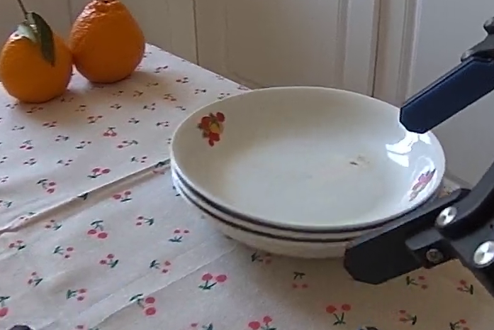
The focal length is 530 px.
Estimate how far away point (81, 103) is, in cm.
51.7
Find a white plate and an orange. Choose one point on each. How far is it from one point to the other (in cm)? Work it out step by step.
White plate: pixel (293, 158), depth ≈ 39.9 cm
Orange: pixel (108, 43), depth ≈ 52.1 cm
Offset across the image ≈ 21.0 cm
Depth offset = 52.1 - 39.9 = 12.2 cm
Total distance = sqrt(offset across the image^2 + depth offset^2) = sqrt(21.0^2 + 12.2^2) = 24.3 cm
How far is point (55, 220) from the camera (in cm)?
35.8
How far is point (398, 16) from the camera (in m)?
0.92
